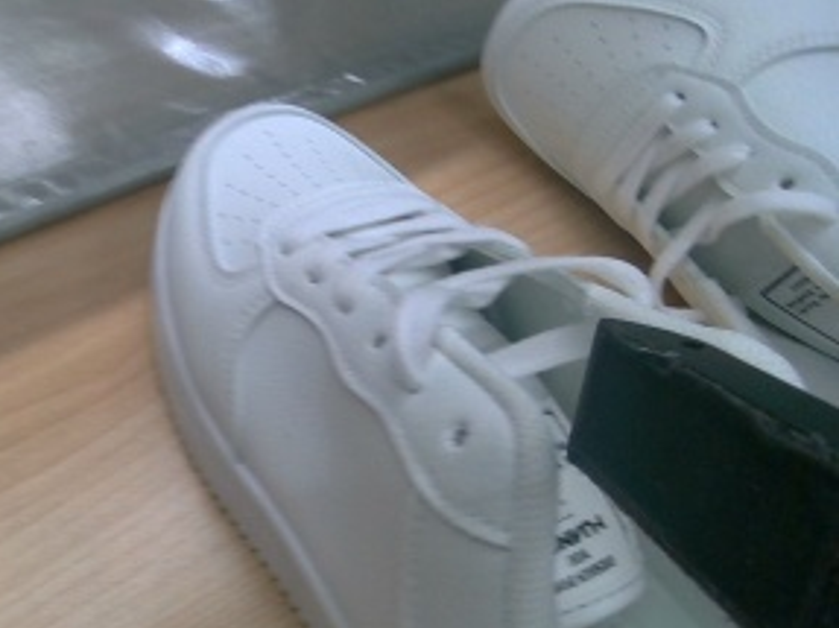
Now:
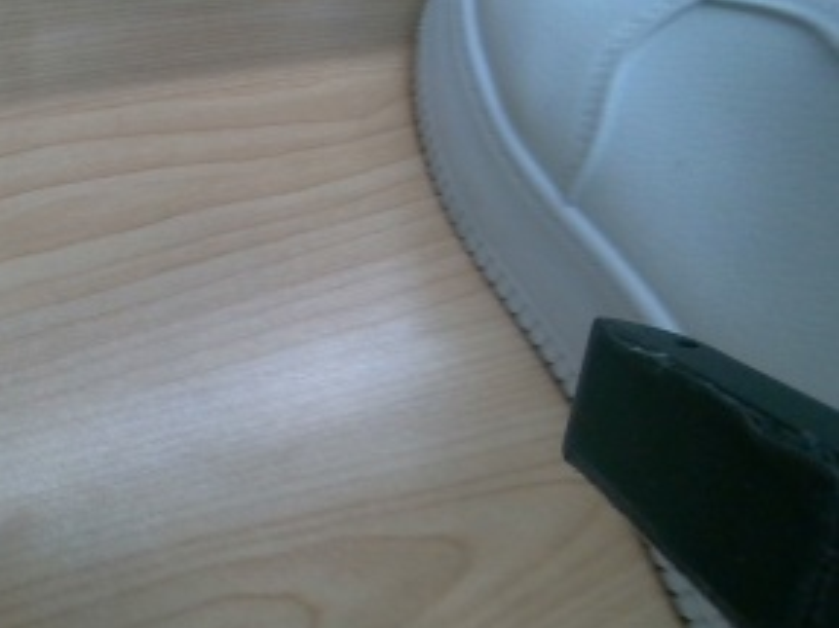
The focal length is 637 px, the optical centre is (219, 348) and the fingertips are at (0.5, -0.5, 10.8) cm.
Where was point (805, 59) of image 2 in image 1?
[324, 358]
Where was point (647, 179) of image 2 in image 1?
[272, 447]
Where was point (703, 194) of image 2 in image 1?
[303, 461]
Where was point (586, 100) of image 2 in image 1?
[224, 381]
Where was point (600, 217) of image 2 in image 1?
[258, 474]
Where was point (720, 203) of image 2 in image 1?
[313, 469]
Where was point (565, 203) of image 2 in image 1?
[237, 460]
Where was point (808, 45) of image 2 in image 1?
[323, 347]
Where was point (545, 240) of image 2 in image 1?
[236, 487]
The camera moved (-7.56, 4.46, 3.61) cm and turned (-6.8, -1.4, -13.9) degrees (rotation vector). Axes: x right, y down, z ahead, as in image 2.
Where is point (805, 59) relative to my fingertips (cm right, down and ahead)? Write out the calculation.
Match in image 1: (324, 358)
Lens distortion: small
Without the rotation = (324, 358) rotated by (6.8, 1.4, 13.9) degrees = (344, 310)
Disparity in x = 344 − 805 = -461 px
Pixels from centre = 344 − 219 = 125 px
Depth = (focal length × move right − pixels from centre × move ahead) ÷ disparity = (637 × (-7.56) − 125 × 3.61) ÷ (-461) = (-4815.72 − 451.25) ÷ (-461) = -5266.97 ÷ (-461) = 11.4 cm
Right of the camera = (x − centre x) × depth ÷ focal length = (805 − 219) × 11.4 ÷ 637 = 10.5 cm
Down from the camera = (y − centre y) × depth ÷ focal length = (59 − 348) × 11.4 ÷ 637 = -5.2 cm
Offset = (right, down, depth) − fingertips = (10.5, -5.2, 11.4) − (0.5, -0.5, 10.8) = (10.0, -4.7, 0.6) cm
Between the fingers? no
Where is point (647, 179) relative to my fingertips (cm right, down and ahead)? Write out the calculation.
Match in image 1: (272, 447)
Lens distortion: small
Without the rotation = (272, 447) rotated by (6.8, 1.4, 13.9) degrees = (271, 383)
Disparity in x = 271 − 647 = -376 px
Pixels from centre = 271 − 219 = 52 px
Depth = (focal length × move right − pixels from centre × move ahead) ÷ disparity = (637 × (-7.56) − 52 × 3.61) ÷ (-376) = (-4815.72 − 187.72) ÷ (-376) = -5003.44 ÷ (-376) = 13.3 cm
Right of the camera = (x − centre x) × depth ÷ focal length = (647 − 219) × 13.3 ÷ 637 = 8.9 cm
Down from the camera = (y − centre y) × depth ÷ focal length = (179 − 348) × 13.3 ÷ 637 = -3.5 cm
Offset = (right, down, depth) − fingertips = (8.9, -3.5, 13.3) − (0.5, -0.5, 10.8) = (8.4, -3.0, 2.5) cm
Between the fingers? no
